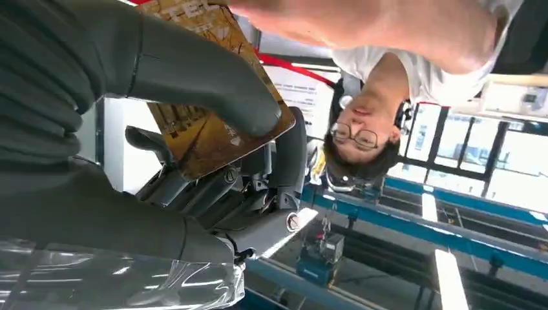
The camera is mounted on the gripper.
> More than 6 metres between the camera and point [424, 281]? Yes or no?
no
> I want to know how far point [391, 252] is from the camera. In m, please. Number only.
3.12
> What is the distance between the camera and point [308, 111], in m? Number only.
6.49
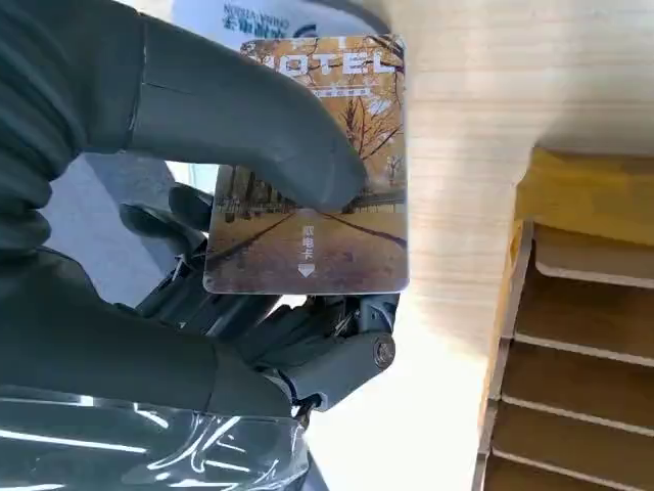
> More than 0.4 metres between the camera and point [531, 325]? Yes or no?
no
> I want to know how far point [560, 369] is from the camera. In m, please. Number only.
0.17
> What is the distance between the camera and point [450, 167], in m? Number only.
0.20
